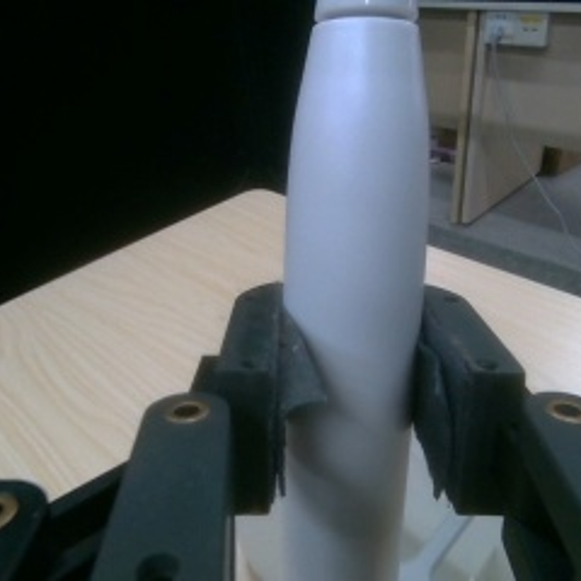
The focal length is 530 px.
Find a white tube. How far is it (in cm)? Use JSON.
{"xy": [359, 146], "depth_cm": 8.2}
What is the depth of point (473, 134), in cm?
172.8
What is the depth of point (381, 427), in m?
0.092
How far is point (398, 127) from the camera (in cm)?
8.2
